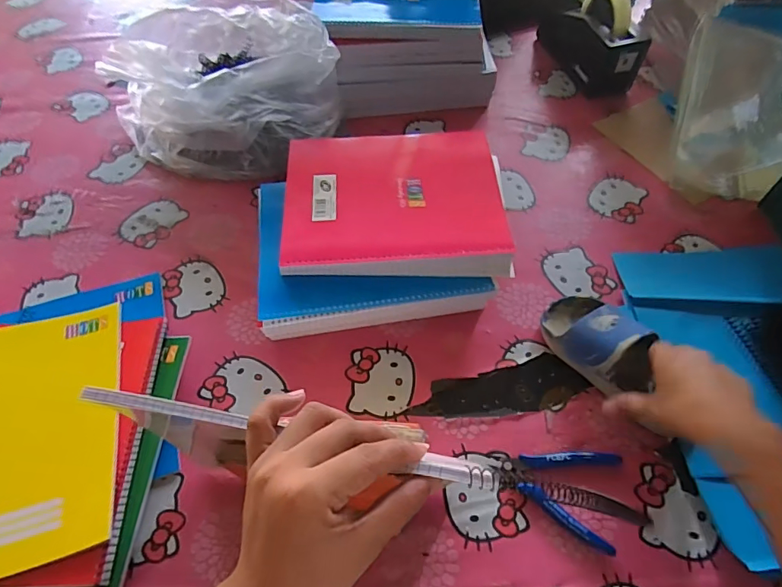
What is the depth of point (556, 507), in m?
0.43
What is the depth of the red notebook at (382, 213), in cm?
54.8
